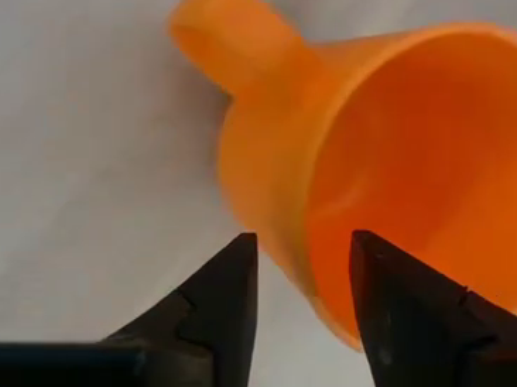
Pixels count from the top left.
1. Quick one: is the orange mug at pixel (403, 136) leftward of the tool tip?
nope
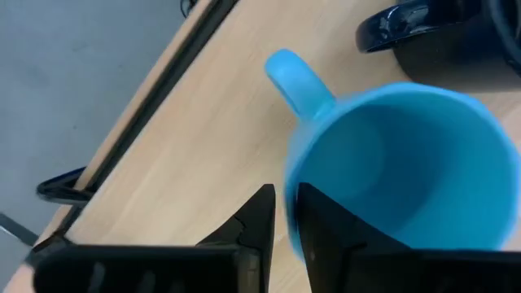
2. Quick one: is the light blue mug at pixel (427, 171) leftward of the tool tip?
nope
